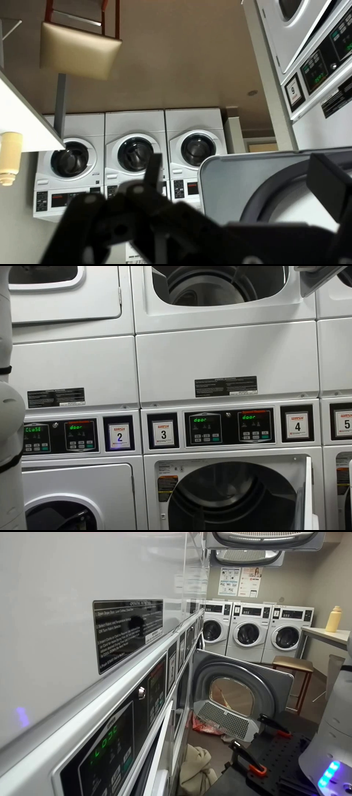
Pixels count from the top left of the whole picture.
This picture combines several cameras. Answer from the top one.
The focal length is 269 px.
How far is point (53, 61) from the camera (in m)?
1.485
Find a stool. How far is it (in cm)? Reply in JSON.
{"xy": [79, 51], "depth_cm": 143.9}
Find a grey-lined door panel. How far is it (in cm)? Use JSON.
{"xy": [229, 184], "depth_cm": 28.7}
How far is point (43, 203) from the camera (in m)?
3.230
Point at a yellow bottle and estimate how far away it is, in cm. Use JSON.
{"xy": [9, 158], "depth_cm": 154.8}
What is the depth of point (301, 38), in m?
1.085
